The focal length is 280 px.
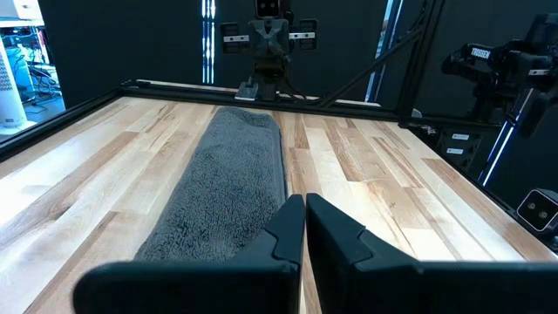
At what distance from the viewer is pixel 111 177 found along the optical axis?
382mm

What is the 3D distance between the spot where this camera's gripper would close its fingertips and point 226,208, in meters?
0.158

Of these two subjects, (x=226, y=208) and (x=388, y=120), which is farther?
(x=388, y=120)

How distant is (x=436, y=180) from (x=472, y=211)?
0.084 m

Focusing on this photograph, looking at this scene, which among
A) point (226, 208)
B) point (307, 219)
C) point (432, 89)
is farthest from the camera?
point (432, 89)

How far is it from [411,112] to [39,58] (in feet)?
10.916

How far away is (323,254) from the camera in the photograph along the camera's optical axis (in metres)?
0.081

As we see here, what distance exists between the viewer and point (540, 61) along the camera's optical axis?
62.5cm

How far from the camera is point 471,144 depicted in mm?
804

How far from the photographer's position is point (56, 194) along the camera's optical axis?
33.7cm

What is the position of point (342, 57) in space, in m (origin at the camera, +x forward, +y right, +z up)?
(1.132, 0.245, 0.415)

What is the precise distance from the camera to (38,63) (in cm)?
264.3

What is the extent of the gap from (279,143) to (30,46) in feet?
10.850

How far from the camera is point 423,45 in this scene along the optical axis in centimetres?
68.0

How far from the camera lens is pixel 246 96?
0.773 metres

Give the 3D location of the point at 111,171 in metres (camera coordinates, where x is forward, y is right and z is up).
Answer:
(0.398, -0.241, -0.016)

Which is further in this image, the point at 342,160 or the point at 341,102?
the point at 341,102

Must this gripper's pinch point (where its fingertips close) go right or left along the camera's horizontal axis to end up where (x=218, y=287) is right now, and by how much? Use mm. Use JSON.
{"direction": "left", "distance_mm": 18}

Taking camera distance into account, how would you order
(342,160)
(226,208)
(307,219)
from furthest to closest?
(342,160) → (226,208) → (307,219)

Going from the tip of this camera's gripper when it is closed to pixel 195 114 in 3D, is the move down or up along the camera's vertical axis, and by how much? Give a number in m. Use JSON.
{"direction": "up", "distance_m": 0.124}

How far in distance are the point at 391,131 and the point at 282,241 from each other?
0.695 m

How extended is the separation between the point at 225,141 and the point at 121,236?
0.525 feet

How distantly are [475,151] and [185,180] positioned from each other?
2.772 feet

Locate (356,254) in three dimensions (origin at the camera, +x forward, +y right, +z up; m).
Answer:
(0.062, 0.017, -0.021)

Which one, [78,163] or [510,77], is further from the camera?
[510,77]

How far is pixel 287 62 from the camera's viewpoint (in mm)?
659

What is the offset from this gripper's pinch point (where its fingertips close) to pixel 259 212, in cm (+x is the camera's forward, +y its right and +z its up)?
(15.0, -3.0, -2.9)
